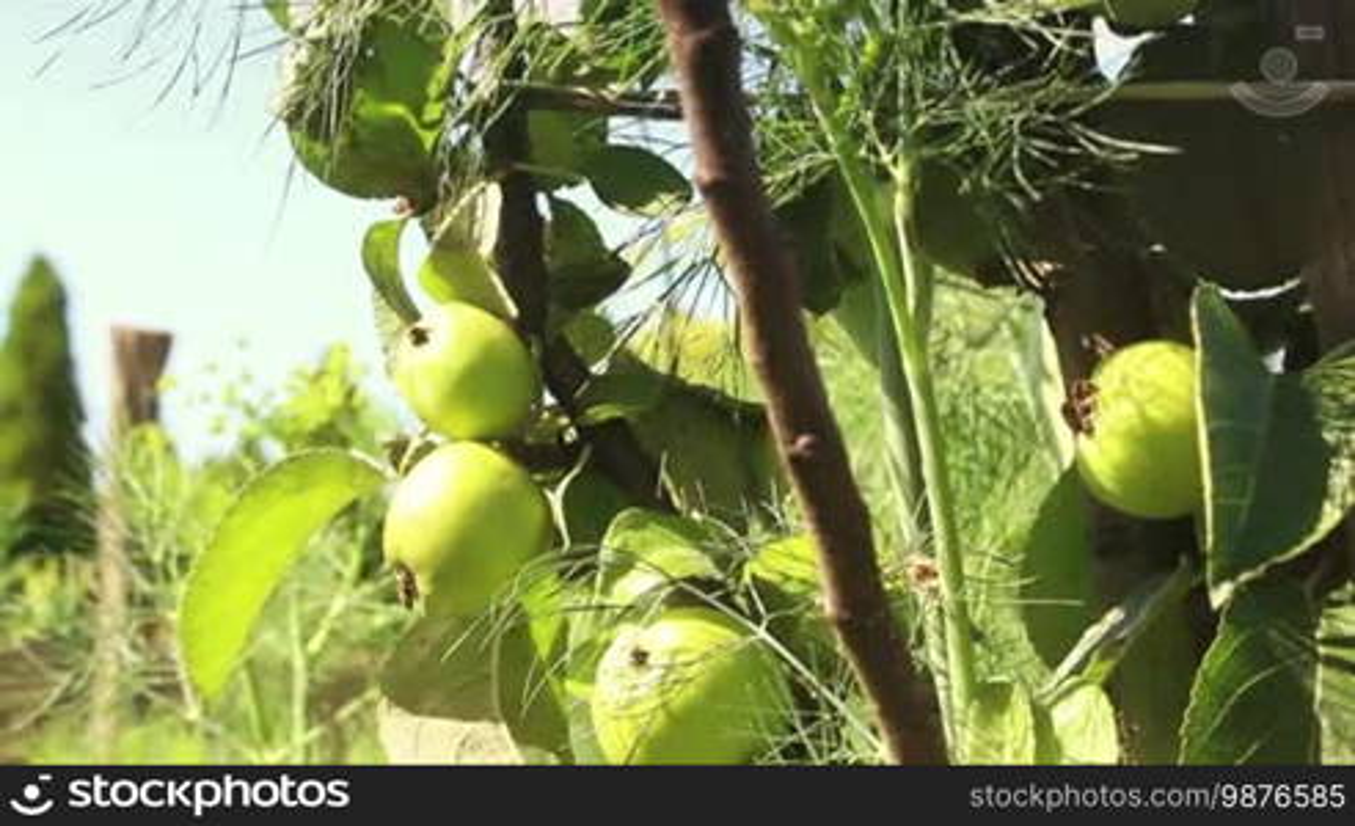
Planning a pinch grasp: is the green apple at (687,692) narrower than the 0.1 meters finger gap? yes
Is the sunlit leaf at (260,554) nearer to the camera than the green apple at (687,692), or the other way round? It looks like the green apple is nearer.
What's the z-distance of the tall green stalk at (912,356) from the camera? 95.0 centimeters, roughly.
